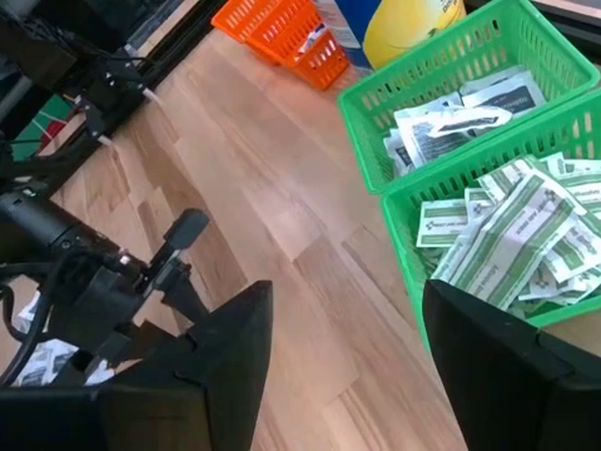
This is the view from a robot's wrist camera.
In this image, the closer of the white packet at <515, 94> and the green-and-white strip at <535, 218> to the gripper's fingertips is the green-and-white strip.
Gripper direction (vertical, image) to get away from the green bin at <503, 38>: down.
In order to be centred horizontally, the green bin at <503, 38> would have to be shifted to the left.
Pushing the green-and-white strip to the green bin at <503, 38> moves it, in depth from the camera, farther
